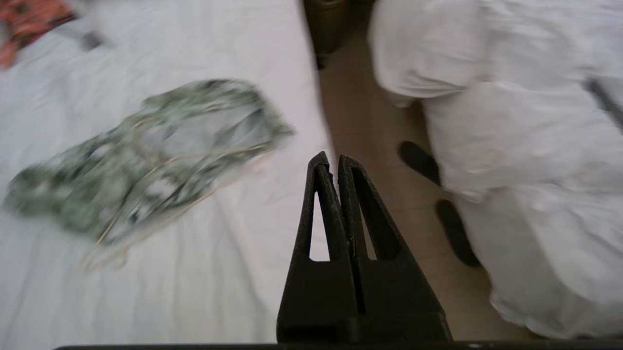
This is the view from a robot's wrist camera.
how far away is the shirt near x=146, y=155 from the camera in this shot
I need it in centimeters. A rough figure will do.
62
